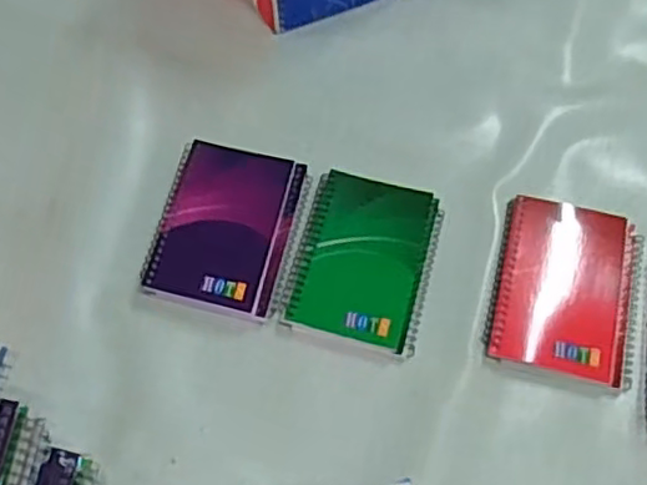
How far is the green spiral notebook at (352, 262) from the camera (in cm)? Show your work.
Opposite edges: (385, 182), (347, 340)
Actual size: about 11.7 cm
Size in pixels = sqrt((385 - 347)^2 + (340 - 182)^2) = 163 px
Focal length: about 760 px
Distance from the camera = focal length * actual size / size in pixels = 760 * 11.7 / 163 = 54.6 cm
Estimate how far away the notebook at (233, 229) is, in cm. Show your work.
Opposite edges: (252, 152), (203, 307)
Actual size: about 12.1 cm
Size in pixels = sqrt((252 - 203)^2 + (307 - 152)^2) = 163 px
Distance from the camera = focal length * actual size / size in pixels = 760 * 12.1 / 163 = 56.4 cm
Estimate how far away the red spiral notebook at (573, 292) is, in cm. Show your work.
Opposite edges: (582, 207), (552, 372)
Actual size: about 11.8 cm
Size in pixels = sqrt((582 - 552)^2 + (372 - 207)^2) = 168 px
Distance from the camera = focal length * actual size / size in pixels = 760 * 11.8 / 168 = 53.4 cm
